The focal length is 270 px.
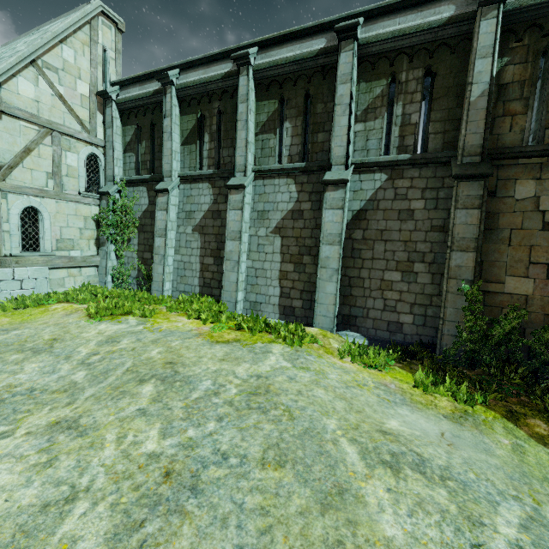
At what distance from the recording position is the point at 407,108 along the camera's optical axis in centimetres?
839

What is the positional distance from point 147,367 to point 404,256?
298 inches

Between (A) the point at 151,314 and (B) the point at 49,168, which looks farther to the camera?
(B) the point at 49,168

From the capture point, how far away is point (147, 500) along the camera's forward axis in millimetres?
2707

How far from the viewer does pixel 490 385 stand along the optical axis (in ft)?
19.3

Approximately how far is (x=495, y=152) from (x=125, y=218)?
47.4ft

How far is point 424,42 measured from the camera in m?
7.99

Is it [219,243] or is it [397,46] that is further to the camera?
[219,243]

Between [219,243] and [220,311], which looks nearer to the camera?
[220,311]

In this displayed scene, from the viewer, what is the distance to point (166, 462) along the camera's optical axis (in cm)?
318

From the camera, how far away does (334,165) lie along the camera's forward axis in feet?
29.5

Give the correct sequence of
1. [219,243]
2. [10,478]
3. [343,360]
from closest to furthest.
[10,478], [343,360], [219,243]

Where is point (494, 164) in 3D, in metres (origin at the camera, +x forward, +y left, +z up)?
(7.60, -6.09, 3.05)

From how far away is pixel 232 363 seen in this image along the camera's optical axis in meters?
5.85

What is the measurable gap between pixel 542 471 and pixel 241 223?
9.30 meters

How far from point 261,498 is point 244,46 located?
1306cm

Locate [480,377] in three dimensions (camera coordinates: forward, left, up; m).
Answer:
(6.71, -5.05, -2.53)

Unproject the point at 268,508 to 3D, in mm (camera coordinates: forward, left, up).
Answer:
(2689, 63, -2290)

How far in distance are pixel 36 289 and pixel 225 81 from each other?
36.8 feet

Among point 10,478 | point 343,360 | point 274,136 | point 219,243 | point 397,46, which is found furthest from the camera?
point 219,243

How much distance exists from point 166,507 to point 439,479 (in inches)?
122

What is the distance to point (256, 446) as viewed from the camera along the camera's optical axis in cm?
350

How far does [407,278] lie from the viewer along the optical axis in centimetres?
841
